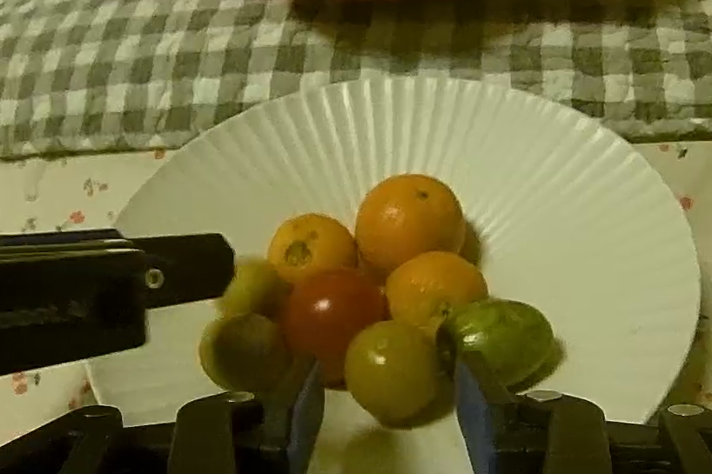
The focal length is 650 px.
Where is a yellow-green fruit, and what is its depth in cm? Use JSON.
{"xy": [394, 373], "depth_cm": 17.8}
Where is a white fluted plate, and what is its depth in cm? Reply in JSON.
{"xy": [564, 186], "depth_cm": 24.7}
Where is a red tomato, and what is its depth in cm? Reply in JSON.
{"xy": [333, 308], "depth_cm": 19.9}
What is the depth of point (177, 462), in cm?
7.7
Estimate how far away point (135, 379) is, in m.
0.187
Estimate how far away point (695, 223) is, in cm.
25.5
